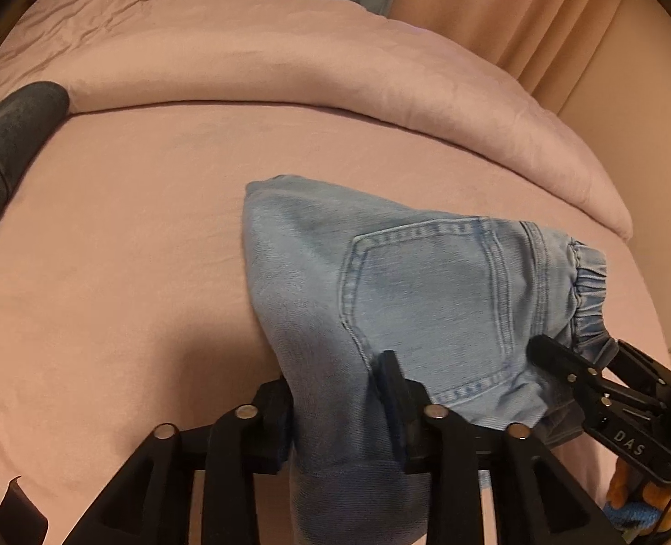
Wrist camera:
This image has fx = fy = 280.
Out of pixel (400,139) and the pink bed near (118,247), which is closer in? the pink bed near (118,247)
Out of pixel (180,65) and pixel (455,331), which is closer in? pixel (455,331)
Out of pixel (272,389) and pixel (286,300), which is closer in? pixel (272,389)
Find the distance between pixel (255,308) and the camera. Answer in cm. 12.9cm
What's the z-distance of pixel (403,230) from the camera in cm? 13.9cm
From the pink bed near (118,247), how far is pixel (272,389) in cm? 13.3cm
